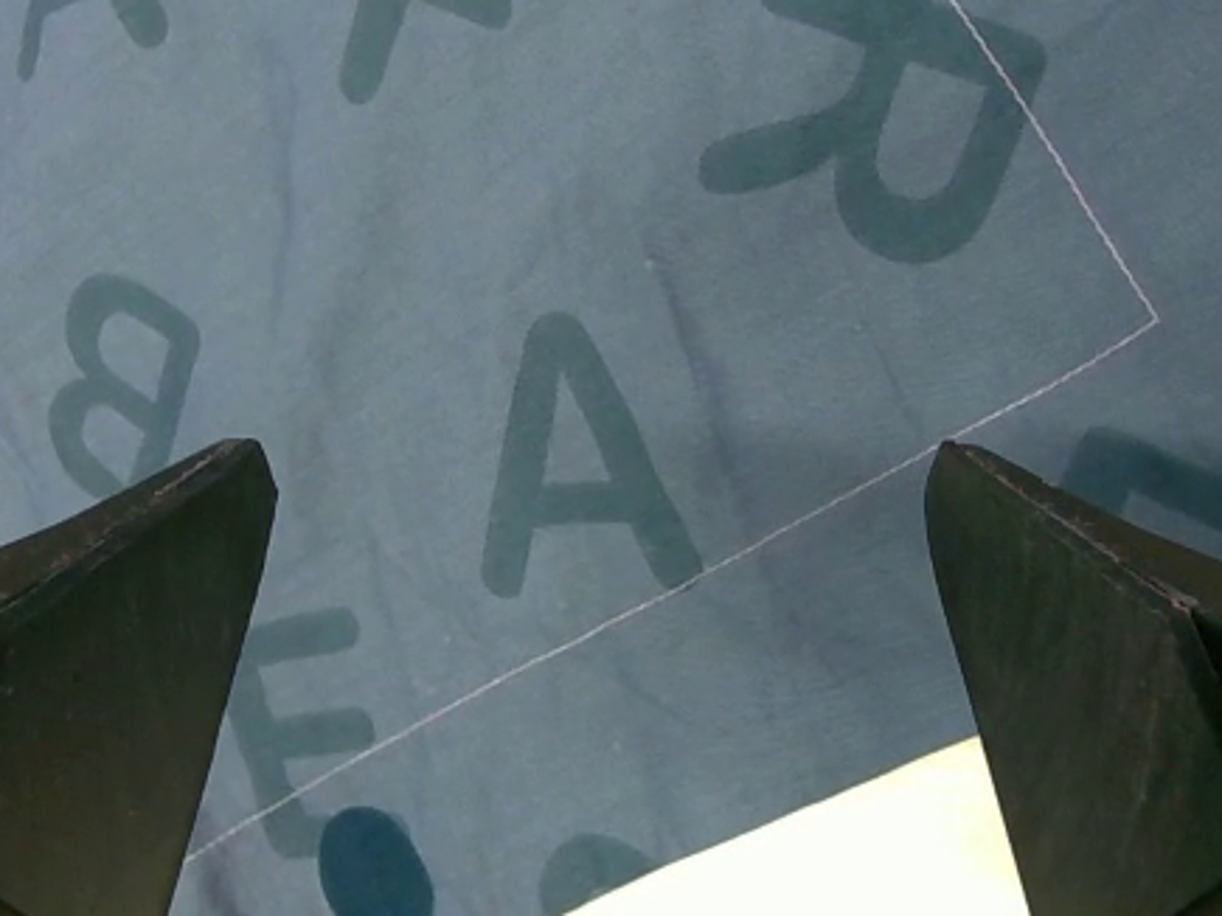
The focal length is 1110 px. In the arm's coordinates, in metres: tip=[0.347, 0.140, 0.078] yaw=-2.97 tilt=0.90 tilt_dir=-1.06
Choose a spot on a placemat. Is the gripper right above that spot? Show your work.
Placemat: pixel (434, 150)
Spot straight below the gripper: (746, 405)
Error right in the picture ≈ -0.070 m
Error up in the picture ≈ 0.054 m
Picture right, in the arm's axes = (cos(yaw), sin(yaw)) = (cos(-2.97), sin(-2.97)) = (-0.985, -0.171)
Picture up, in the arm's axes = (-sin(yaw), cos(yaw)) = (0.171, -0.985)
Move = error right × picture right + error up × picture up = -0.070 × (-0.985, -0.171) + 0.054 × (0.171, -0.985) = (0.078, -0.041) m
Target = tip + move = (0.347, 0.140) + (0.078, -0.041) = (0.425, 0.099) m
Length of the move = √(0.078² + (-0.041)²) = 0.088 m
Lined up (within 0.02 m)? 0.088 ≥ 0.02, so no
